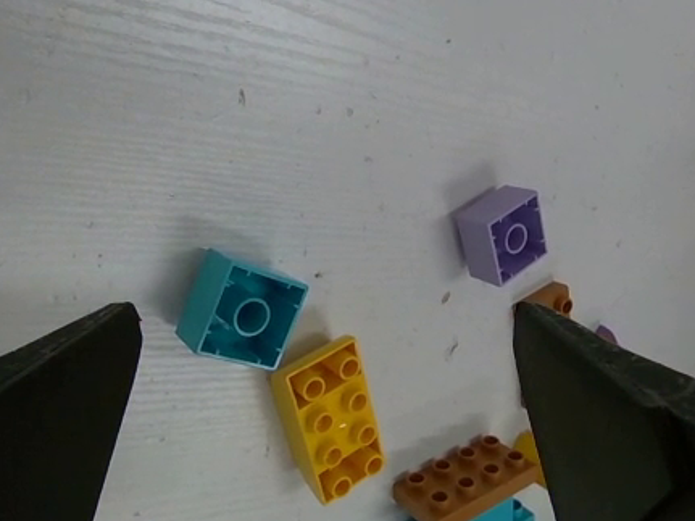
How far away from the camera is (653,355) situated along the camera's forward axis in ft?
1.325

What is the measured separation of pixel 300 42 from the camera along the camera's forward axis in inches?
8.48

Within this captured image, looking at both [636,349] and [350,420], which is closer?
[350,420]

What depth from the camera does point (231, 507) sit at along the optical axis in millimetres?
246

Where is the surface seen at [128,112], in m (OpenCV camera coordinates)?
(-0.066, -0.045, 0.190)

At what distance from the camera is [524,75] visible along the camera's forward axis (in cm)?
27.9

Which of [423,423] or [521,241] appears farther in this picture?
[423,423]

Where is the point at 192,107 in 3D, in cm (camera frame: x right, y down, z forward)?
(-4.9, -4.9, 20.0)

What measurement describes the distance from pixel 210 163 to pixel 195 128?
0.041 feet

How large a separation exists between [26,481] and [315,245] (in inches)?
5.90

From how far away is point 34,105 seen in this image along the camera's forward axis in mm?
175

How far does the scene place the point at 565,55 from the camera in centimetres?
29.1

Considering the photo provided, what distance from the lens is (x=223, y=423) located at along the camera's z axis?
235 millimetres

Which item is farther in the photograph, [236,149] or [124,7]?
[236,149]

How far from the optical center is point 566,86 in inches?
11.67

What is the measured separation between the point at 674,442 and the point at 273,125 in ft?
0.554

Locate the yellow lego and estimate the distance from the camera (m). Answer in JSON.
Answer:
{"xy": [334, 416], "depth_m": 0.238}

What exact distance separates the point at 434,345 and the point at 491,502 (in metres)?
0.076

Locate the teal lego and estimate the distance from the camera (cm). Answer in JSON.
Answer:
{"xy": [242, 312], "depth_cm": 21.2}
